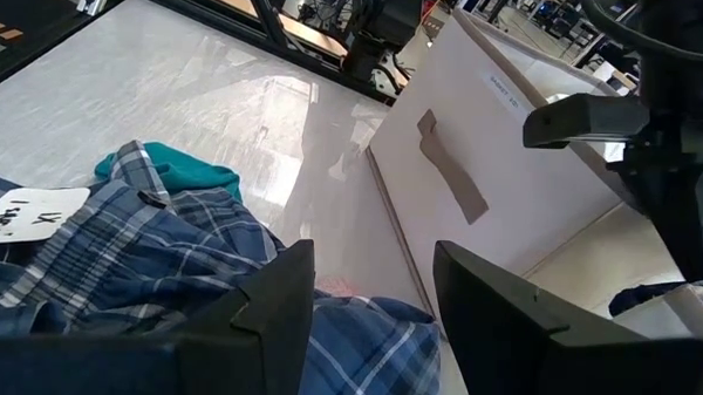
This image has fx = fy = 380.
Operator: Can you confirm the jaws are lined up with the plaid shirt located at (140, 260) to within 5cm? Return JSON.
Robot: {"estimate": false}
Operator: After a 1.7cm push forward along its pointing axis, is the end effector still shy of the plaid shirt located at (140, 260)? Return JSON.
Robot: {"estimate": true}
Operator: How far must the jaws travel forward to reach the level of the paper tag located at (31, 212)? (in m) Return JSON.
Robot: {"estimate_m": 0.050}
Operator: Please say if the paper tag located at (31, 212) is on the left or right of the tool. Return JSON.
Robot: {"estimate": "left"}
